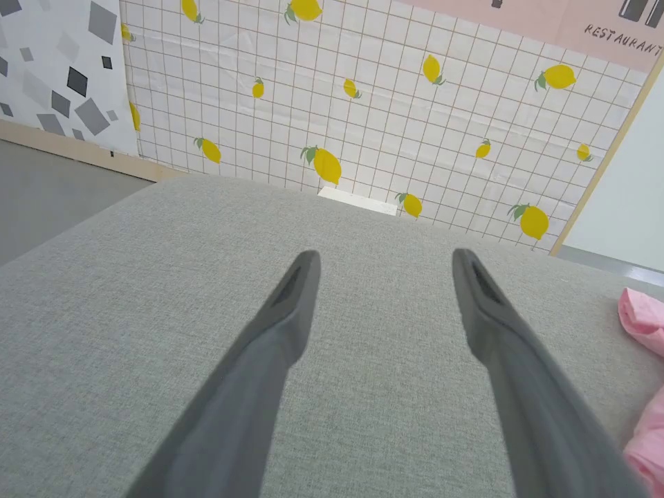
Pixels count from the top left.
Operator: Please tell me the depth of the spot at pixel [375, 447] as seen from the camera.
A. 185 mm
B. 64 mm
C. 109 mm
D. 38 mm
Robot: A. 185 mm
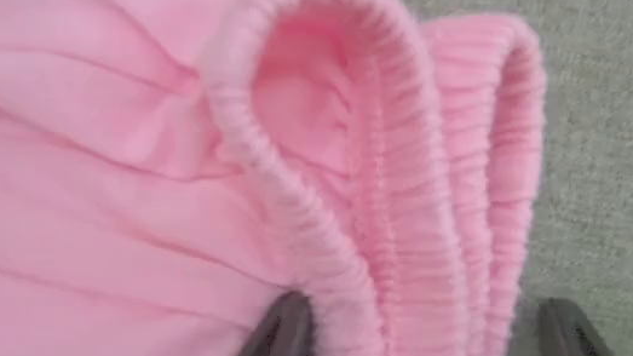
Operator: Please tell me the depth of the spot at pixel [262, 334] as seen from the camera.
A. 92 mm
B. 44 mm
Robot: A. 92 mm
